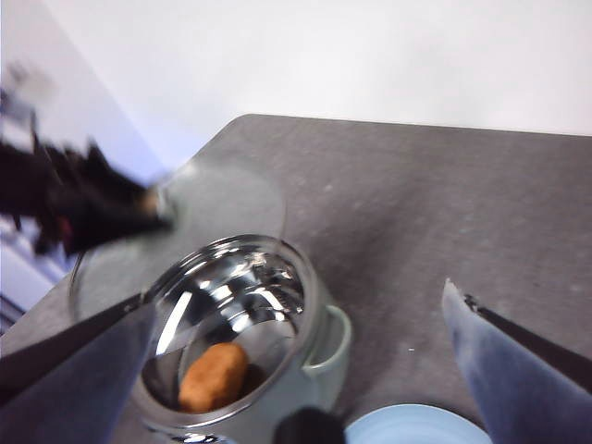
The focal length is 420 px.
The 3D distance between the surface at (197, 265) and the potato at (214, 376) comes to 13.7 cm.
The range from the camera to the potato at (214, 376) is 44.7 cm.
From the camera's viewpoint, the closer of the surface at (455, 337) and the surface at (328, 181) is the surface at (455, 337).
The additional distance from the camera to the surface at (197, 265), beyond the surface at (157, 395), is 7.6 cm.
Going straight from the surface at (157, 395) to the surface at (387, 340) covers 26.9 cm.
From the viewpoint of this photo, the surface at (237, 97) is 106.7 cm away.
